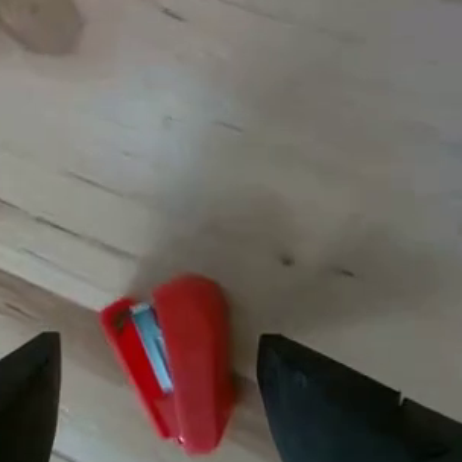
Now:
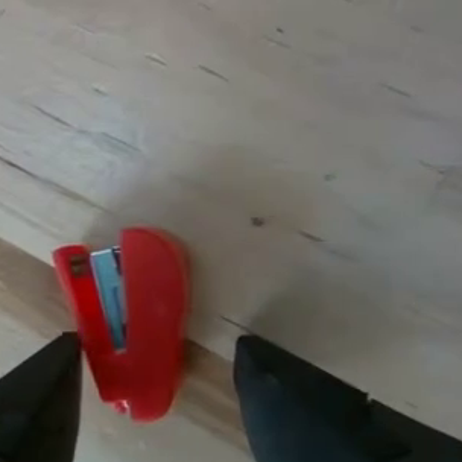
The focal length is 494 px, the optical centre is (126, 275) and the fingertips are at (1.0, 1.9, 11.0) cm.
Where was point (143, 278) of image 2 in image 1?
[182, 319]
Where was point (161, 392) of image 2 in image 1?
[212, 424]
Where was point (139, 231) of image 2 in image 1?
[176, 277]
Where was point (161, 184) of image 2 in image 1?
[194, 234]
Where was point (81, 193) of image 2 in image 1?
[121, 248]
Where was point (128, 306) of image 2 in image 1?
[168, 344]
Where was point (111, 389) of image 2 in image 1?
[167, 426]
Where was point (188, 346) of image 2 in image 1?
[236, 381]
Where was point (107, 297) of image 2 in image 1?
[152, 345]
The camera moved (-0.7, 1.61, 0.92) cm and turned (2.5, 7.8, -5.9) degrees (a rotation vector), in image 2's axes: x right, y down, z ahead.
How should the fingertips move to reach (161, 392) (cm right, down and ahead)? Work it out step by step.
In image 1: (212, 424)
Lens distortion: small
Without the rotation = (212, 424) rotated by (-2.5, -7.8, 5.9) degrees = (128, 451)
Parallax in y = 451 − 392 = 59 px
Pixels from centre = 451 − 275 = 176 px
Depth = (focal length × move down − pixels from centre × move ahead) / parallax = (494 × 1.61 − 176 × 0.92) / 59 = (795.34 − 161.92) / 59 = 633.42 / 59 = 10.7 cm
Right of the camera = (x − centre x) × depth / focal length = (161 − 126) × 10.7 / 494 = 0.8 cm
Down from the camera = (y − centre y) × depth / focal length = (392 − 275) × 10.7 / 494 = 2.5 cm
Offset = (right, down, depth) − fingertips = (0.8, 2.5, 10.7) − (1.0, 1.9, 11.0) = (-0.2, 0.6, -0.3) cm
Between the fingers? yes
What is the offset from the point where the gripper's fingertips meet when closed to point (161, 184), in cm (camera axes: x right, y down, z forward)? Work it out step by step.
In image 1: (194, 234)
Lens distortion: small
Without the rotation = (194, 234) rotated by (-2.5, -7.8, 5.9) degrees = (129, 260)
Parallax in y = 260 − 184 = 76 px
Pixels from centre = 260 − 275 = -15 px
Depth = (focal length × move down − pixels from centre × move ahead) / parallax = (494 × 1.61 − (-15) × 0.92) / 76 = (795.34 − (-13.8)) / 76 = 809.14 / 76 = 10.6 cm
Right of the camera = (x − centre x) × depth / focal length = (161 − 126) × 10.6 / 494 = 0.8 cm
Down from the camera = (y − centre y) × depth / focal length = (184 − 275) × 10.6 / 494 = -2.0 cm
Offset = (right, down, depth) − fingertips = (0.8, -2.0, 10.6) − (1.0, 1.9, 11.0) = (-0.2, -3.9, -0.4) cm
Between the fingers? no
